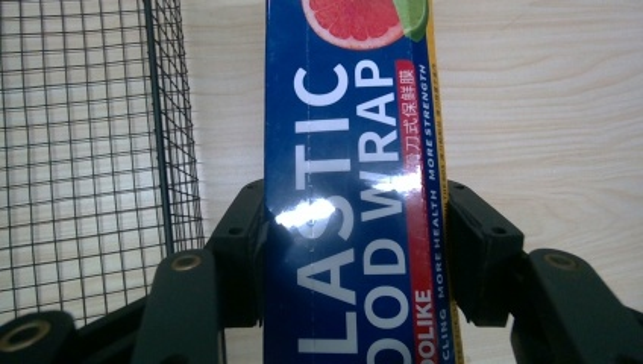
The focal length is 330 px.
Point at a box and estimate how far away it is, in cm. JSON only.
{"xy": [352, 180], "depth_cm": 8.3}
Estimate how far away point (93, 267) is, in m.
0.214
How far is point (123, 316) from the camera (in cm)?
6.3
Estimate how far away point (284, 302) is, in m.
0.079
